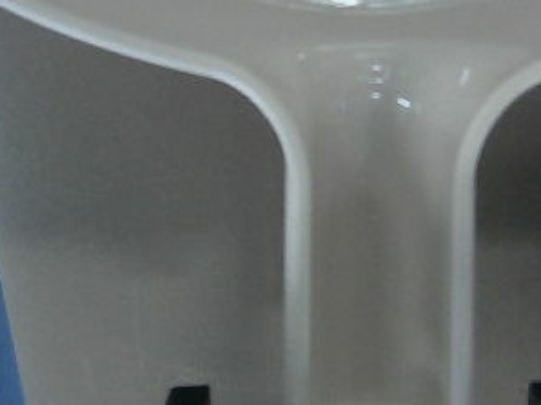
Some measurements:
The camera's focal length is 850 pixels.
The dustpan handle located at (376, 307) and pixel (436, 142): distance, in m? 0.034 m.
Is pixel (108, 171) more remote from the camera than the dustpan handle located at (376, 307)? Yes.
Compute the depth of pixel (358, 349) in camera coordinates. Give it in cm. 16.3 cm.
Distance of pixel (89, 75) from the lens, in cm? 20.2 cm.
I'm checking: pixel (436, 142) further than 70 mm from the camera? Yes.
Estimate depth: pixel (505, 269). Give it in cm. 20.8 cm.
